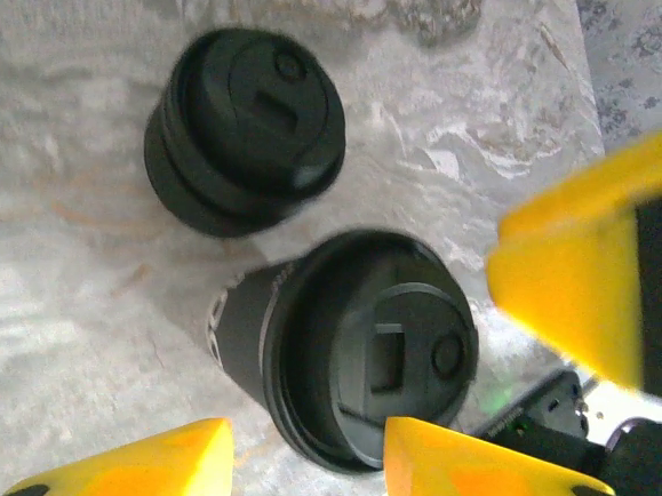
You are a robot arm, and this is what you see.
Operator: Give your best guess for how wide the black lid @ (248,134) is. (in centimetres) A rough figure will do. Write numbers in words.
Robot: eight centimetres
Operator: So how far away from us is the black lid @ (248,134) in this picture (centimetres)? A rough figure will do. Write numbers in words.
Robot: eighteen centimetres
